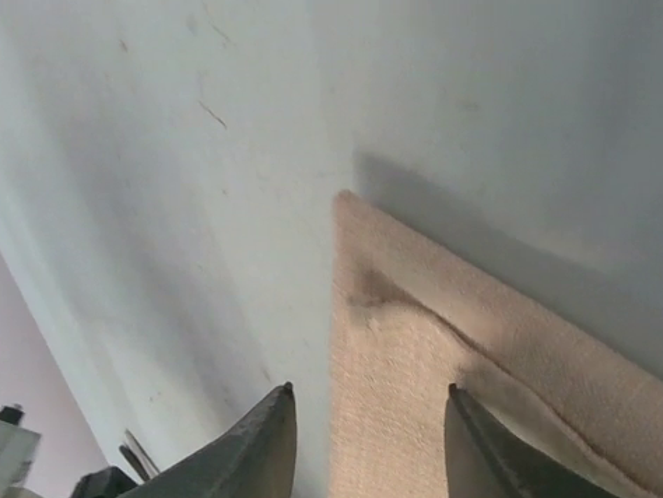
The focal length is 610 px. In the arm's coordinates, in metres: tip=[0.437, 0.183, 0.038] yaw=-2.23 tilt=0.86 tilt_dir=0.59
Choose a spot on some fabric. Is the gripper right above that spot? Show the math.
Fabric: pixel (438, 328)
Where the gripper would land: (411, 370)
Error right in the image ≈ 0.007 m
Error up in the image ≈ 0.018 m
Image right, in the arm's axes = (cos(yaw), sin(yaw)) = (cos(-2.23), sin(-2.23)) = (-0.612, -0.790)
Image up, in the arm's axes = (-sin(yaw), cos(yaw)) = (0.790, -0.612)
Move = error right × image right + error up × image up = 0.007 × (-0.612, -0.790) + 0.018 × (0.790, -0.612) = (0.010, -0.017) m
Target = tip + move = (0.437, 0.183) + (0.010, -0.017) = (0.447, 0.166) m
Length of the move = √(0.010² + (-0.017)²) = 0.01972 m
Lined up (within 0.02 m)? 0.01972 < 0.02, so yes
